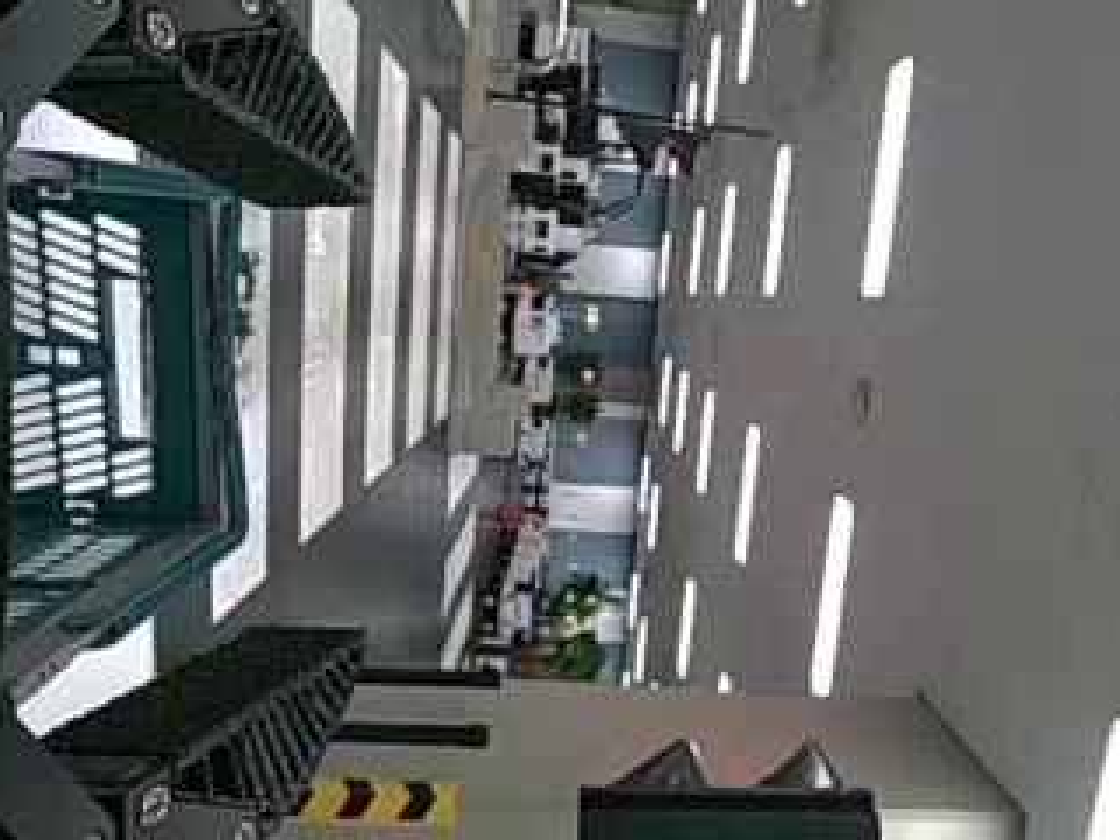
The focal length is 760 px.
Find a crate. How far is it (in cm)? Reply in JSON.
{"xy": [92, 568], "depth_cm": 37.1}
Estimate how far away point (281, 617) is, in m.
2.971
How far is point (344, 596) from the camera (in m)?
3.806
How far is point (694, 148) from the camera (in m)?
6.368
